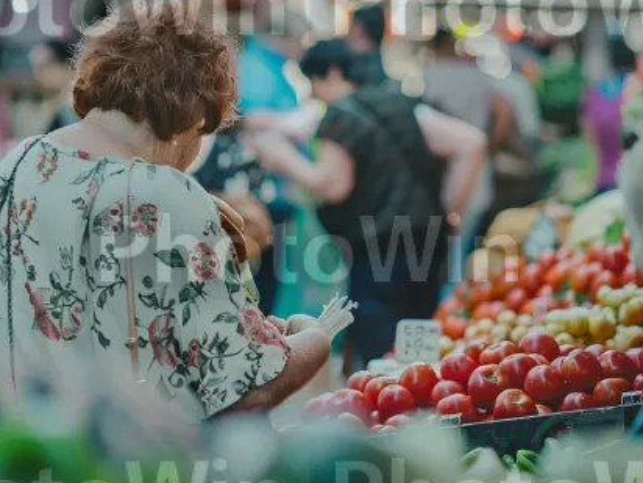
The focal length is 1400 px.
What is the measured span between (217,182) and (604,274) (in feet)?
4.89

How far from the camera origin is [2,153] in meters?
6.54

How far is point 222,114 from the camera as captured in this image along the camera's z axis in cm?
242

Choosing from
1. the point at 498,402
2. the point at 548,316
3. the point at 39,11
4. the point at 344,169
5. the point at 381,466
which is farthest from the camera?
the point at 39,11

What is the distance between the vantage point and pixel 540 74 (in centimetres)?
656

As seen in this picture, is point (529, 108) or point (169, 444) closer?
point (169, 444)

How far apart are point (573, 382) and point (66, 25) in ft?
12.6

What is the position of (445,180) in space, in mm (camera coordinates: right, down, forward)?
(488, -239, 5510)

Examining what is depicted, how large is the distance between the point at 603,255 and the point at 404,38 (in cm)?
199

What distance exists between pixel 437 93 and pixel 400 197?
77 centimetres

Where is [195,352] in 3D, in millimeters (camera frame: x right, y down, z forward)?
(-197, 173, 2189)

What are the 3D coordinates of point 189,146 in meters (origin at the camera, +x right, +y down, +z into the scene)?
(-0.23, -0.16, 2.40)

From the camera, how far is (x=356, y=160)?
5.21 m

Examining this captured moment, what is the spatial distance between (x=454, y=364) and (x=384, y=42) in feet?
9.26

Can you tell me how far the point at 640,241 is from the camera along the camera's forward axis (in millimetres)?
1512

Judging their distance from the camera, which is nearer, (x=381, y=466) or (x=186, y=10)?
(x=381, y=466)

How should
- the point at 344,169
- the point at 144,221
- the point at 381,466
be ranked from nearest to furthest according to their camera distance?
1. the point at 381,466
2. the point at 144,221
3. the point at 344,169

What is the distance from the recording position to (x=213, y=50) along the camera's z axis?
2.39 meters

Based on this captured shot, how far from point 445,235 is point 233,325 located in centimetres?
341

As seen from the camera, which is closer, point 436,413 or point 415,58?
point 436,413

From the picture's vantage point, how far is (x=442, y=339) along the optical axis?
4.31 metres

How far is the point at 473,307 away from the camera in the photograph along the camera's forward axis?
4832mm

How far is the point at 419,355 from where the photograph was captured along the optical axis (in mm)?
3737
